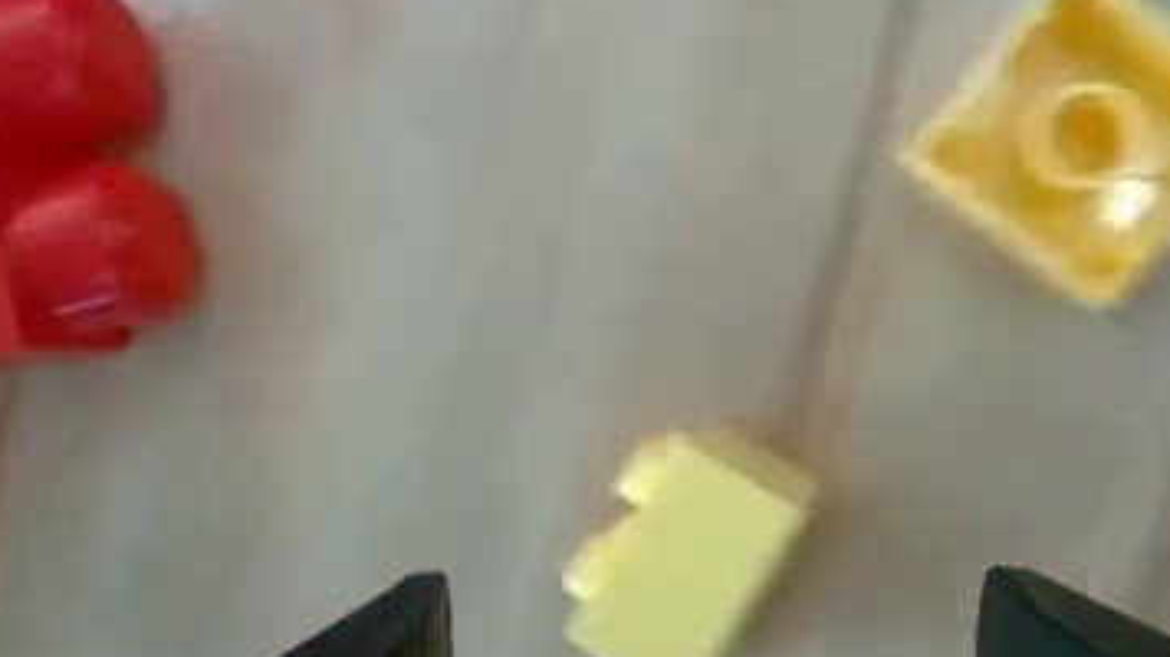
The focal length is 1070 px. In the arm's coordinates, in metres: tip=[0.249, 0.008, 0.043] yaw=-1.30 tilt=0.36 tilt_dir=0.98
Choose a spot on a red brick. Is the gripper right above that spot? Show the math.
Red brick: at (8, 159)
Spot straight below the gripper: (761, 551)
Error right in the picture ≈ -0.120 m
Error up in the picture ≈ 0.058 m
Picture right, in the arm's axes = (cos(yaw), sin(yaw)) = (cos(-1.30), sin(-1.30)) = (0.267, -0.964)
Picture up, in the arm's axes = (-sin(yaw), cos(yaw)) = (0.964, 0.267)
Move = error right · picture right + error up · picture up = -0.120 · (0.267, -0.964) + 0.058 · (0.964, 0.267) = (0.024, 0.131) m
Goal = tip + move = (0.249, 0.008) + (0.024, 0.131) = (0.273, 0.139) m
Distance to move = √(0.024² + 0.131²) = 0.133 m
Lined up (within 0.02 m)? 0.133 ≥ 0.02, so no
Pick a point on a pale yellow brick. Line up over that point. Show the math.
Pale yellow brick: at (688, 563)
Spot straight below the gripper: (761, 551)
Error right in the picture ≈ -0.009 m
Error up in the picture ≈ -0.002 m
Picture right, in the arm's axes = (cos(yaw), sin(yaw)) = (cos(-1.30), sin(-1.30)) = (0.267, -0.964)
Picture up, in the arm's axes = (-sin(yaw), cos(yaw)) = (0.964, 0.267)
Move = error right · picture right + error up · picture up = -0.009 · (0.267, -0.964) + (-0.002) · (0.964, 0.267) = (-0.004, 0.008) m
Goal = tip + move = (0.249, 0.008) + (-0.004, 0.008) = (0.245, 0.016) m
Distance to move = √((-0.004)² + 0.008²) = 0.009 m
Lined up to begin with (within 0.02 m)? 0.009 < 0.02, so yes
